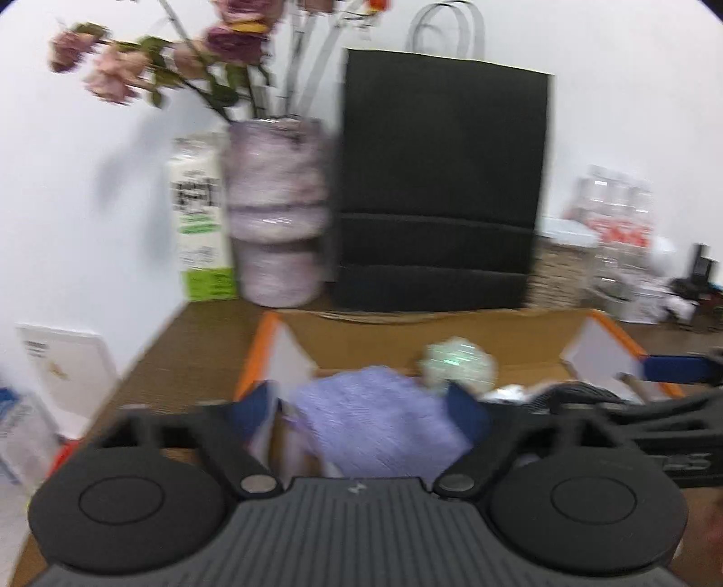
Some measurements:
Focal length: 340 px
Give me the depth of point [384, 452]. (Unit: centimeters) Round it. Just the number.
17

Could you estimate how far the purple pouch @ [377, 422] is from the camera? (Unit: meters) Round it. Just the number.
0.20

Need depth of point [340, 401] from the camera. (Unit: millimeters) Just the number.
212

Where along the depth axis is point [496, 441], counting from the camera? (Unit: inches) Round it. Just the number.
3

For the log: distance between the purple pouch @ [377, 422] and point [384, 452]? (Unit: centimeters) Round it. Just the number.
3

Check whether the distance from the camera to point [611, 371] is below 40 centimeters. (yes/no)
Yes

